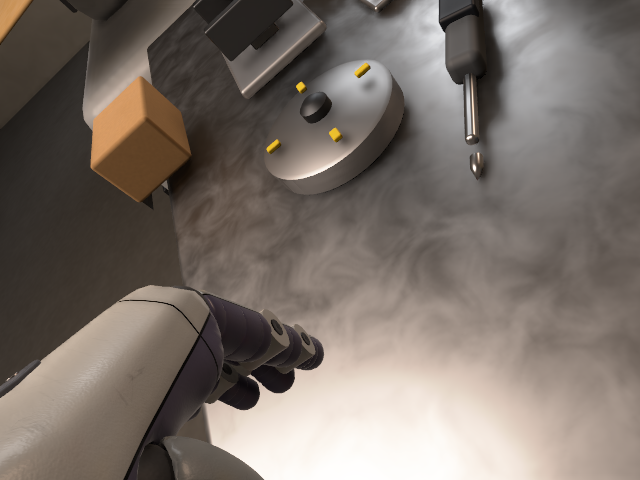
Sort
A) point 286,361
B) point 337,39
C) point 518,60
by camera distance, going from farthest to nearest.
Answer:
point 337,39
point 518,60
point 286,361

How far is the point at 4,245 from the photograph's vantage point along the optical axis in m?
3.972

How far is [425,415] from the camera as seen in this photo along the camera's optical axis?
367 millimetres

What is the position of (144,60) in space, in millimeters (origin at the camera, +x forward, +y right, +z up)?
(1662, -563, 575)

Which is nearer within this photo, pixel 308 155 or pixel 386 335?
pixel 386 335

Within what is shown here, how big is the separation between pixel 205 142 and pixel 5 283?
3357 millimetres

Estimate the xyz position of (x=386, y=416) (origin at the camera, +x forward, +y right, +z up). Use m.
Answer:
(0.384, 0.049, -0.131)

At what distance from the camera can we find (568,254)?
369 millimetres

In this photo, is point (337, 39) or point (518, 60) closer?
point (518, 60)

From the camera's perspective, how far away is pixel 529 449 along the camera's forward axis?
31.7 cm

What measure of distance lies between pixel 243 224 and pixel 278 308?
154 mm

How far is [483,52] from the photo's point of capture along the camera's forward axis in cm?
50.9

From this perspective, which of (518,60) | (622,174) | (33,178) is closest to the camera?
(622,174)

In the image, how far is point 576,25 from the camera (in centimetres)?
48.4

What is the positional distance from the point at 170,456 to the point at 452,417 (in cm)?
29.9

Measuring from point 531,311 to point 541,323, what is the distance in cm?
1.2

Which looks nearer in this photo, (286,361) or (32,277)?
(286,361)

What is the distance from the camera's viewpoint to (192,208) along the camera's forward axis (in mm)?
728

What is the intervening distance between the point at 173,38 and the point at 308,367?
1197 millimetres

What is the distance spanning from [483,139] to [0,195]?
5396mm

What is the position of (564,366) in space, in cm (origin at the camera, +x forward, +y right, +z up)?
(33.0, 15.6, -8.1)

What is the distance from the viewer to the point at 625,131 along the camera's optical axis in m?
0.394

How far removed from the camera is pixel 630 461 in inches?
11.19
